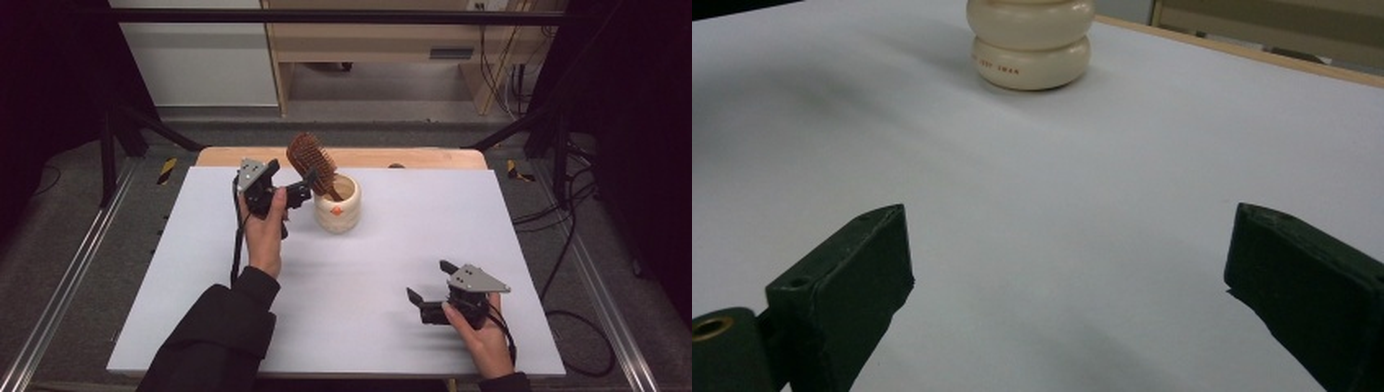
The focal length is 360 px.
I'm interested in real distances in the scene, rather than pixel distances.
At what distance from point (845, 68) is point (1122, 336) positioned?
32.9 cm

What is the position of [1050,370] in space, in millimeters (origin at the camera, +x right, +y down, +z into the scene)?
(5, 64, 130)

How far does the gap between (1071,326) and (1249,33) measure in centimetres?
143.8

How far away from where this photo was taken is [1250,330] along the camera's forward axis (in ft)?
0.463

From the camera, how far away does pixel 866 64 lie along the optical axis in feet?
1.088

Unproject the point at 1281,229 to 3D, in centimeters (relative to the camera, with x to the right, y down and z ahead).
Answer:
(5.5, 0.8, 7.9)

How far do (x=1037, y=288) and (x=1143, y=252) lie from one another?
2.15 inches

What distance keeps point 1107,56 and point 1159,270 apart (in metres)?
0.254

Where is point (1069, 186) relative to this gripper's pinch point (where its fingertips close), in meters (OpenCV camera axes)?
(0.010, -0.011, 0.092)

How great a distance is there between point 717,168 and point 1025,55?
0.701 feet

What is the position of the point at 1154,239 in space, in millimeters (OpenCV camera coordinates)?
(58, 22, 176)

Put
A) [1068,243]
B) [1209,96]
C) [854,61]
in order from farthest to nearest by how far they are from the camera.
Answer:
[854,61] → [1209,96] → [1068,243]

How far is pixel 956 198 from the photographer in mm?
197

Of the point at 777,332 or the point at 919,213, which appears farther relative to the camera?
the point at 919,213

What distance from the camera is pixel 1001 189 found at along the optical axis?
203 millimetres

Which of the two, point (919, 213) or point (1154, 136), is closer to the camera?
point (919, 213)

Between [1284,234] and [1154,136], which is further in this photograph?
[1154,136]

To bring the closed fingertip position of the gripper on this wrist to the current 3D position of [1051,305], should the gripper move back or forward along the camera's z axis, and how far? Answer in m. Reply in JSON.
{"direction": "forward", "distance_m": 0.036}

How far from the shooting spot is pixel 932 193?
200 millimetres

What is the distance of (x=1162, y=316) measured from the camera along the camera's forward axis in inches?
5.74

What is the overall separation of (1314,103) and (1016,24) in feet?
0.794

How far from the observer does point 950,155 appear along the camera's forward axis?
0.226 m

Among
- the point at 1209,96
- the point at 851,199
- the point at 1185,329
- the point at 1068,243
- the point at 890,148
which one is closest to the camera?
the point at 1185,329

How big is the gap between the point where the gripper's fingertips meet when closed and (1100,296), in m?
0.057

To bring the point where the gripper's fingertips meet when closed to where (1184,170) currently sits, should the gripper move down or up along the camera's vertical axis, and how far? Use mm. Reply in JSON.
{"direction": "up", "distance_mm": 22}

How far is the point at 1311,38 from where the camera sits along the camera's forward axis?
1.126 m

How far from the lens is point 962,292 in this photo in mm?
153
